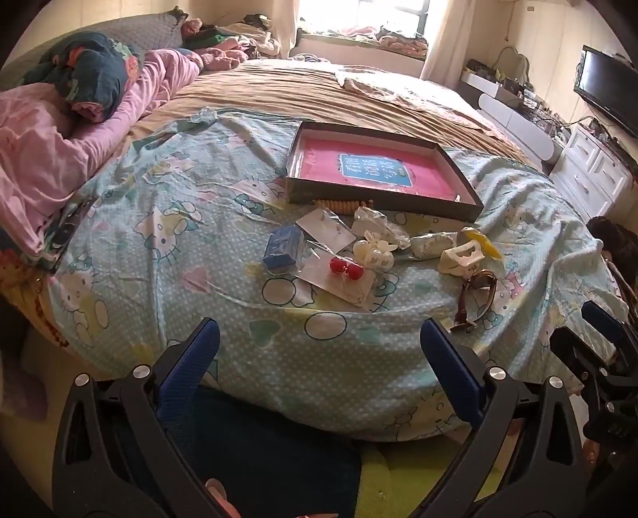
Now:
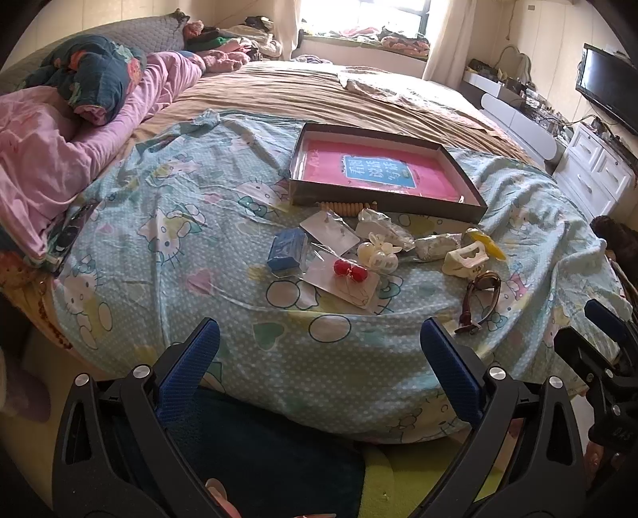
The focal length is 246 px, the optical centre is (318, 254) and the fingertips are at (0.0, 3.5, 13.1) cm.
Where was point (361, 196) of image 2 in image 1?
[358, 194]
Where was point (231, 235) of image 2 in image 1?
[227, 233]
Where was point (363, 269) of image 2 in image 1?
[359, 267]
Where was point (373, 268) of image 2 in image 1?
[369, 266]
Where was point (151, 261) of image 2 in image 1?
[147, 258]
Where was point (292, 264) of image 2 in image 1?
[288, 261]
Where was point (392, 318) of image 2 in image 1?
[388, 315]
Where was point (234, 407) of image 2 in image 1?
[231, 404]
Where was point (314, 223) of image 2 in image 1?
[310, 221]
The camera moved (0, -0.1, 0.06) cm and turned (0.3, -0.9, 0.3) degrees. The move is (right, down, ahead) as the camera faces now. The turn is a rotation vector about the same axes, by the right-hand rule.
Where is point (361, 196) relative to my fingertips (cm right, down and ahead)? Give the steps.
Same point in image 1: (358, 194)
Lens distortion: small
Corrected for the turn = (358, 194) rotated by (-0.3, 0.9, -0.3) degrees = (362, 195)
Disparity in x = 362 - 361 = 1 px, too small to triangulate
Depth: about 30.7 cm
Right of the camera: about 5.6 cm
Down from the camera: about -7.4 cm
Offset = (right, down, depth) - fingertips = (5.6, -7.4, 30.7) - (0.0, 3.5, 13.1) = (5.6, -10.9, 17.6) cm
Between the fingers? no
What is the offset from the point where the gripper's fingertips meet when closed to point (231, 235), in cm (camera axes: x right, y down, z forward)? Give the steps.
Same point in image 1: (227, 233)
Lens distortion: small
Corrected for the turn = (227, 233) rotated by (-0.3, 0.9, -0.3) degrees = (231, 235)
Disparity in x = 231 - 231 = 0 px, too small to triangulate
Depth: about 27.2 cm
Right of the camera: about -10.1 cm
Down from the camera: about -2.2 cm
Offset = (right, down, depth) - fingertips = (-10.1, -2.2, 27.2) - (0.0, 3.5, 13.1) = (-10.1, -5.7, 14.1) cm
Between the fingers? no
